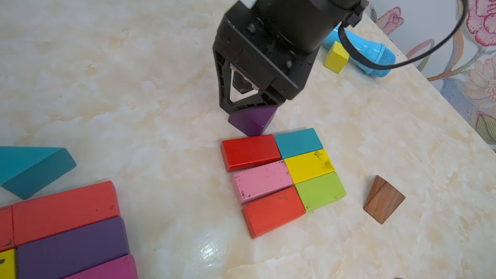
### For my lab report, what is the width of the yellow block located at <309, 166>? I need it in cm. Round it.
3 cm

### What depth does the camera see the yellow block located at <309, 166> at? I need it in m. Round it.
0.27 m

